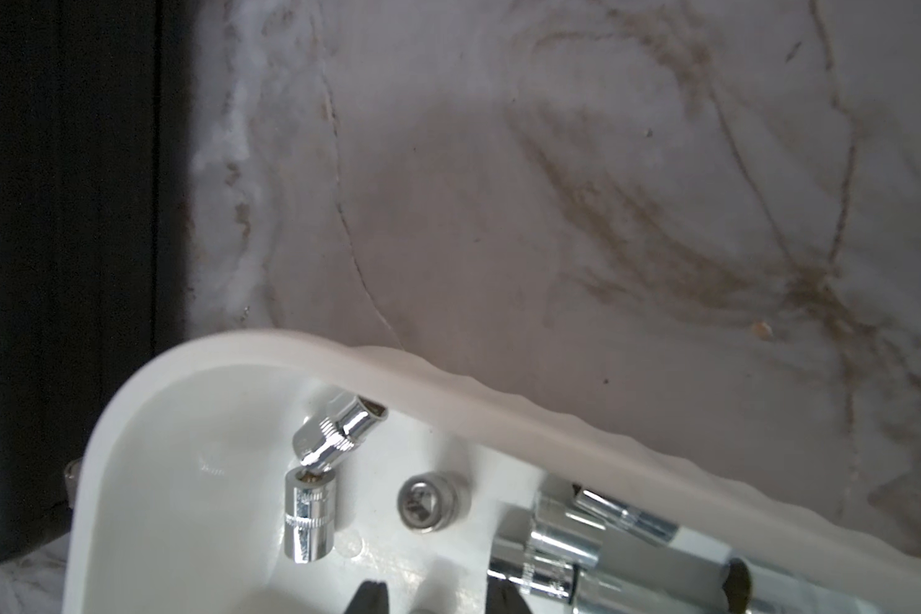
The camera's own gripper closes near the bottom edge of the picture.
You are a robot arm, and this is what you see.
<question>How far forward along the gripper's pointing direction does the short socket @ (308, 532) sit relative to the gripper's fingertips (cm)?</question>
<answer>Around 3.8 cm.</answer>
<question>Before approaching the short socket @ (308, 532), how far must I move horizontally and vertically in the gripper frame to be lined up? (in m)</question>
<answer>0.044 m left / 0.021 m down.</answer>
